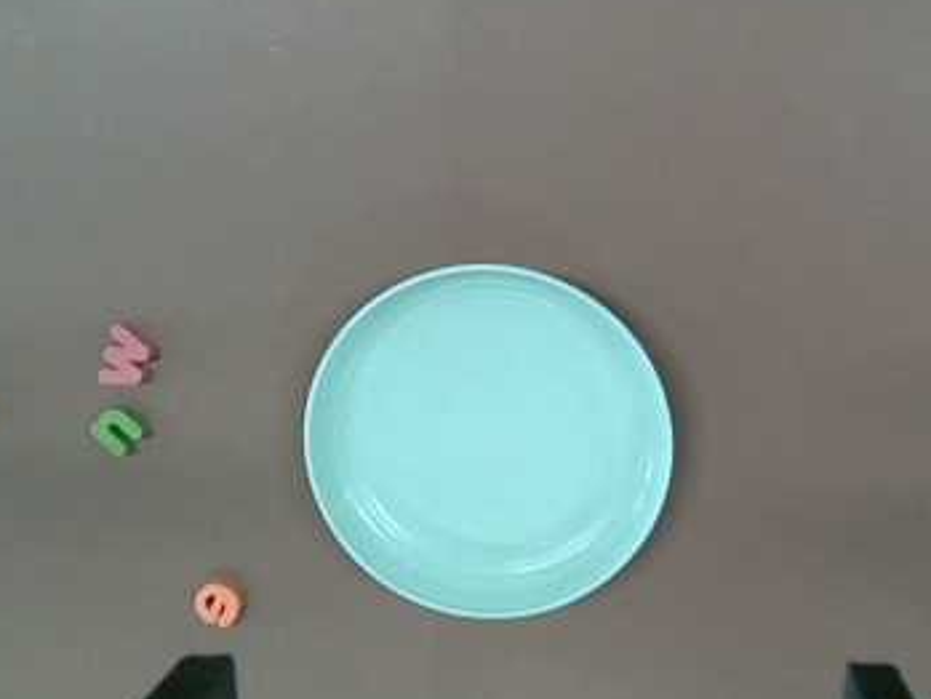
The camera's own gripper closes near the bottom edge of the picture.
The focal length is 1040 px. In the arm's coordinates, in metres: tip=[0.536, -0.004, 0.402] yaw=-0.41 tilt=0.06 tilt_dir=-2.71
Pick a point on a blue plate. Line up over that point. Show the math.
Blue plate: pixel (489, 446)
Going straight down, the gripper lands at: (618, 303)
Offset right in the picture ≈ -0.073 m
Offset up in the picture ≈ -0.080 m
Picture right, in the arm's axes = (cos(yaw), sin(yaw)) = (cos(-0.41), sin(-0.41)) = (0.917, -0.399)
Picture up, in the arm's axes = (-sin(yaw), cos(yaw)) = (0.399, 0.917)
Move = offset right · picture right + offset up · picture up = -0.073 · (0.917, -0.399) + (-0.080) · (0.399, 0.917) = (-0.099, -0.044) m
Target = tip + move = (0.536, -0.004) + (-0.099, -0.044) = (0.437, -0.048) m
Length of the move = √((-0.099)² + (-0.044)²) = 0.108 m
Already lined up (within 0.02 m)? 0.108 ≥ 0.02, so no
